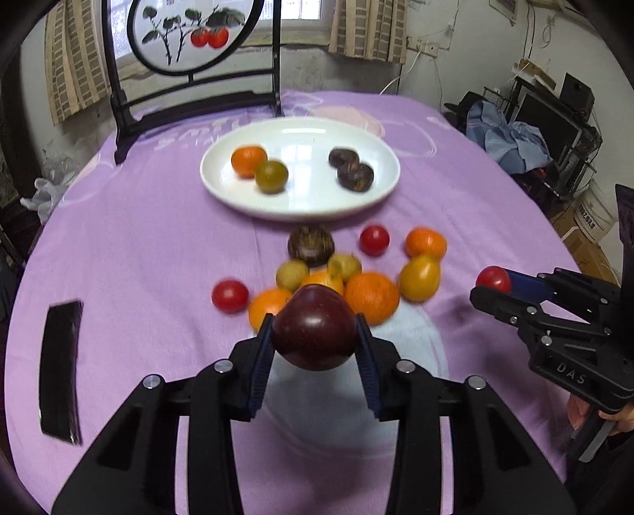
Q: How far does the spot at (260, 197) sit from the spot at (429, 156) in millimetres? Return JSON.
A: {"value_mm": 298}
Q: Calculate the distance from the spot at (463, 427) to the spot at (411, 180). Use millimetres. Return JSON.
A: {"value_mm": 326}
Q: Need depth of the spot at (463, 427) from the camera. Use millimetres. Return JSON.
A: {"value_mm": 50}
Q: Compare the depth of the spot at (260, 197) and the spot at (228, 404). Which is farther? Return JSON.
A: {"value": "spot at (260, 197)"}
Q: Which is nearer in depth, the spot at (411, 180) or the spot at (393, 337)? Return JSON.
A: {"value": "spot at (393, 337)"}
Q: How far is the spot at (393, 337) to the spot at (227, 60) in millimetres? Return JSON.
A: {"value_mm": 1129}
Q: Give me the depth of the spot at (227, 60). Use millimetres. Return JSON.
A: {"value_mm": 714}
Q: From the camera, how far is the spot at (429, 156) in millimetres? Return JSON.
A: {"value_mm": 359}
